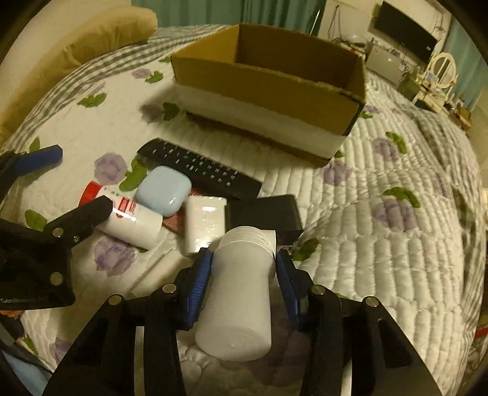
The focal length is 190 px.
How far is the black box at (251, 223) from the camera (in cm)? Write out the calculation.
Actual size ≈ 6.6 cm
Endpoints: (225, 226), (300, 218)
Apparent size = √((300 − 225)² + (226 − 218)²) = 75 px
Depth = focal length × actual size ÷ apparent size = 190 × 6.6 ÷ 75 = 16.7 cm
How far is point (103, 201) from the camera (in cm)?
9.6
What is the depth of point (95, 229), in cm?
13.2
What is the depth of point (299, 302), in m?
0.066
